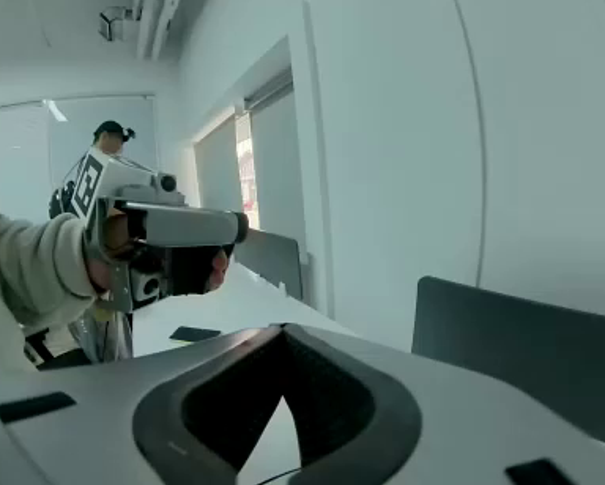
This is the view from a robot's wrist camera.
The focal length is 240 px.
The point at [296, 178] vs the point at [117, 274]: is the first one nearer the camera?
No.
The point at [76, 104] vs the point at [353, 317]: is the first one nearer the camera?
No.
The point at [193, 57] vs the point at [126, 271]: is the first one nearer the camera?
No.
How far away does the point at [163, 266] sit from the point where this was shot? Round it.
8 inches.
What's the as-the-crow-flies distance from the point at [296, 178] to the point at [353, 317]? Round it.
My estimate is 27 inches.
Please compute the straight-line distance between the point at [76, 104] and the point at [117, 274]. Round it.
It comes to 107 inches.
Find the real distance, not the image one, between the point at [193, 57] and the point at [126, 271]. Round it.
Estimated: 90 inches.
